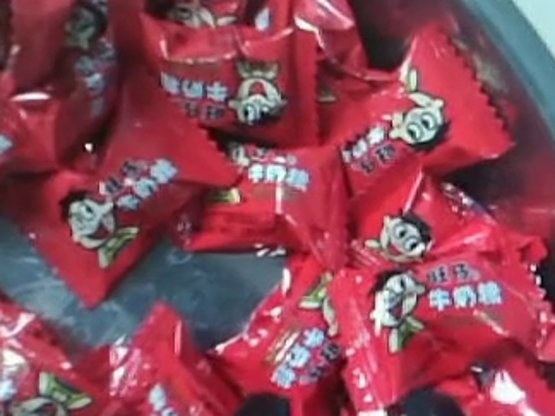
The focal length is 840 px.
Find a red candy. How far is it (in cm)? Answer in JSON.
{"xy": [285, 202], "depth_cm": 17.3}
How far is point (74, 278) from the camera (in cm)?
17.8
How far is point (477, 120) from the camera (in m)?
0.174
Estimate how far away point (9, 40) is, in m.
0.180
